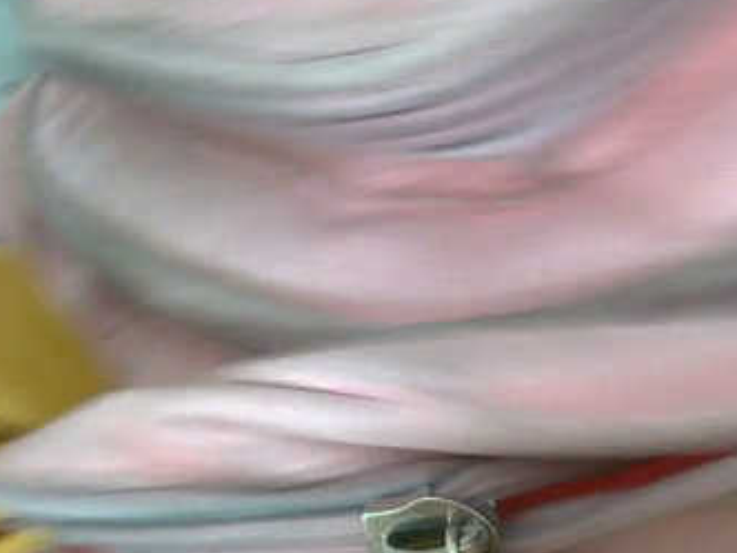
Camera distance of the spot at (427, 523)? (Unit: m) Roughly is fine. Number only.
0.09

Next, the distance between the spot at (296, 500) and the spot at (600, 156). (Unit: m) Roughly is fine. Number only.
0.06

Which lies at a shorter distance from the camera: the spot at (83, 474) or the spot at (658, 400)?
spot at (658, 400)

Report the depth value at the spot at (136, 427). (Unit: m) Roughly is fine. Number only.
0.12

